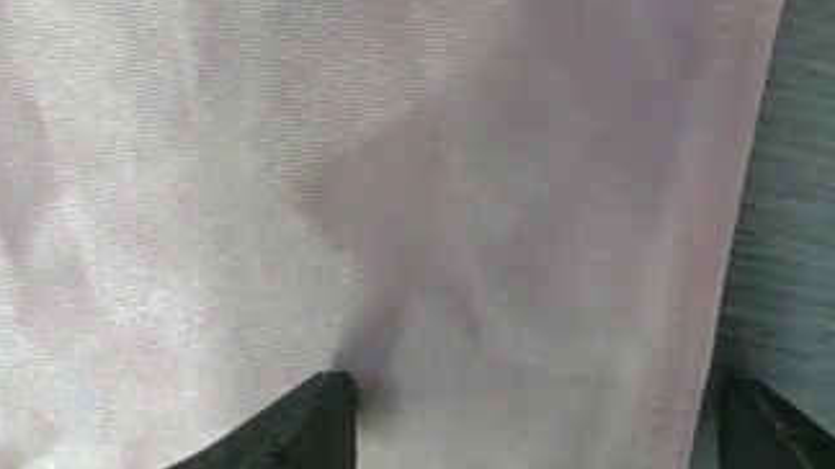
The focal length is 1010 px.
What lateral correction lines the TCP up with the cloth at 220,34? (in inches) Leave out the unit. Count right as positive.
-1.6

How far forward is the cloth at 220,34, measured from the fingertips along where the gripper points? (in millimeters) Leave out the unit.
26

